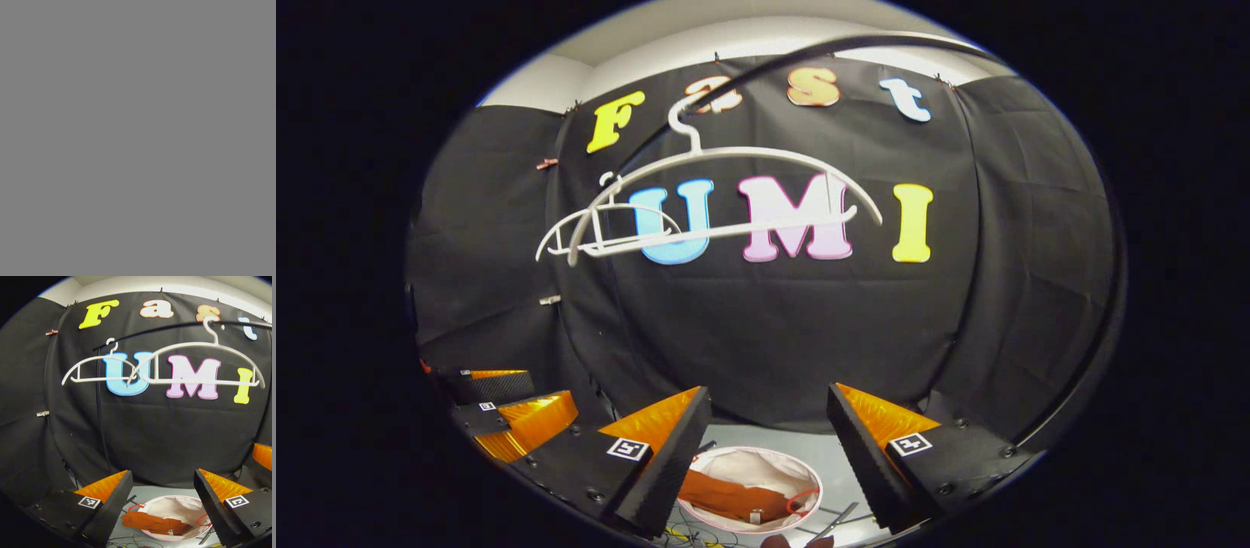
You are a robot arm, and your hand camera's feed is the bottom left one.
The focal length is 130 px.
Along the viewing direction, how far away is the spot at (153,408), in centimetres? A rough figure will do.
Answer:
Approximately 80 cm.
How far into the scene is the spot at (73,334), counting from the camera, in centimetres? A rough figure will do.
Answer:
It's about 73 cm away.
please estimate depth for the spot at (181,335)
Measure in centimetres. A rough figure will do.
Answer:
Depth: 68 cm.
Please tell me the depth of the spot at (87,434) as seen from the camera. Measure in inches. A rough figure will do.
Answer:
The spot at (87,434) sits about 36 in away.
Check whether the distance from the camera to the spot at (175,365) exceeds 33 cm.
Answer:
yes
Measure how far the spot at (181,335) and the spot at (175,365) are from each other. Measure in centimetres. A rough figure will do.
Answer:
I get 26 cm.
